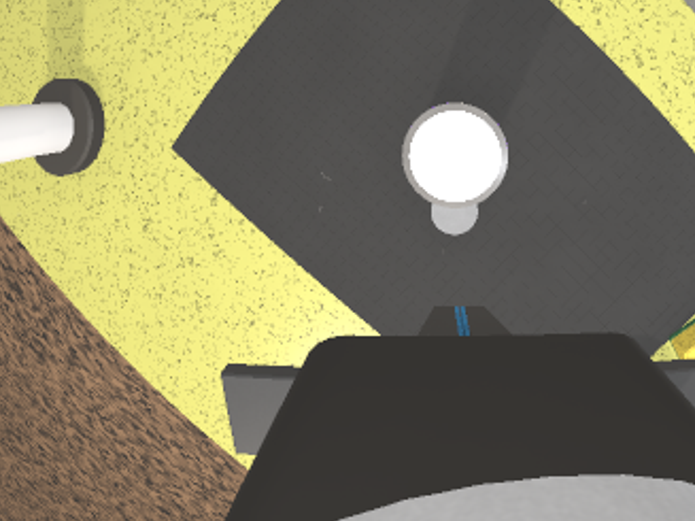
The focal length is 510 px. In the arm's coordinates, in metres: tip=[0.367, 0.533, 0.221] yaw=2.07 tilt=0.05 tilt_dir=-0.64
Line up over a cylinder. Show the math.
Cylinder: at (453, 217)
Going straight down, the gripper lands at: (456, 208)
Offset right in the picture ≈ -0.002 m
Offset up in the picture ≈ -0.007 m
Picture right, in the arm's axes = (cos(yaw), sin(yaw)) = (cos(2.07), sin(2.07)) = (-0.479, 0.878)
Picture up, in the arm's axes = (-sin(yaw), cos(yaw)) = (-0.878, -0.479)
Move = offset right * picture right + offset up * picture up = -0.002 * (-0.479, 0.878) + (-0.007) * (-0.878, -0.479) = (0.007, 0.002) m
Target = tip + move = (0.367, 0.533) + (0.007, 0.002) = (0.374, 0.535) m
Length of the move = sqrt(0.007^2 + 0.002^2) = 0.007 m
Lined up to begin with (within 0.02 m)? 0.007 < 0.02, so yes
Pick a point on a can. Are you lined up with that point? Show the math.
Can: at (455, 156)
Going straight down, the gripper lands at: (456, 208)
Offset right in the picture ≈ -0.002 m
Offset up in the picture ≈ 0.045 m
Picture right, in the arm's axes = (cos(yaw), sin(yaw)) = (cos(2.07), sin(2.07)) = (-0.479, 0.878)
Picture up, in the arm's axes = (-sin(yaw), cos(yaw)) = (-0.878, -0.479)
Move = offset right * picture right + offset up * picture up = -0.002 * (-0.479, 0.878) + 0.045 * (-0.878, -0.479) = (-0.039, -0.023) m
Target = tip + move = (0.367, 0.533) + (-0.039, -0.023) = (0.328, 0.510) m
Length of the move = sqrt((-0.039)^2 + (-0.023)^2) = 0.045 m
Lined up (within 0.02 m)? 0.045 >= 0.02, so no
